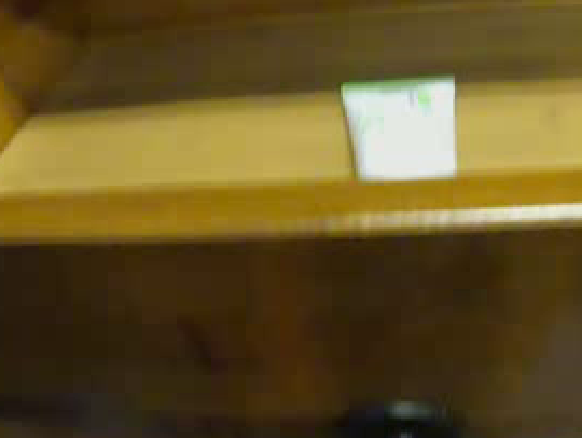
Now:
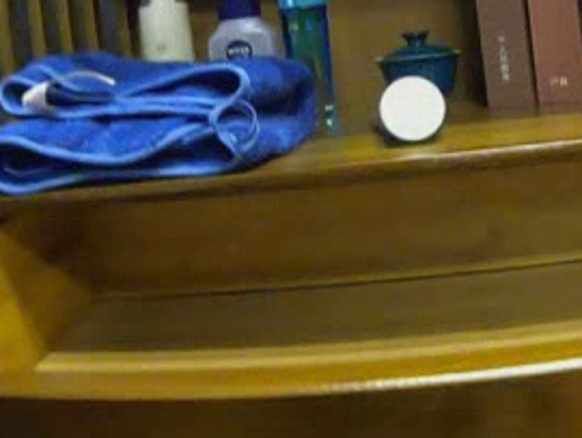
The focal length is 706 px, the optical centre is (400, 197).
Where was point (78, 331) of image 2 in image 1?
[61, 90]
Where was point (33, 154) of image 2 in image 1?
out of view
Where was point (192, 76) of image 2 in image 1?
out of view
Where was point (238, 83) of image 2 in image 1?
out of view
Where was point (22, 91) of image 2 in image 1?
out of view
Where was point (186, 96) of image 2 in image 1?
out of view
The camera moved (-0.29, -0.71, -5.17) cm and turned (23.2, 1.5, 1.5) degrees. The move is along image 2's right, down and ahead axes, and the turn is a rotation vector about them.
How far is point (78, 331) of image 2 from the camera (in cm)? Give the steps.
Same point in image 1: (61, 90)
Lens distortion: too large to triangulate
Depth by eye: about 43.2 cm
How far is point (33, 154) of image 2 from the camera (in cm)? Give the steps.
Same point in image 1: out of view, so can't triangulate
Depth by eye: about 35.9 cm
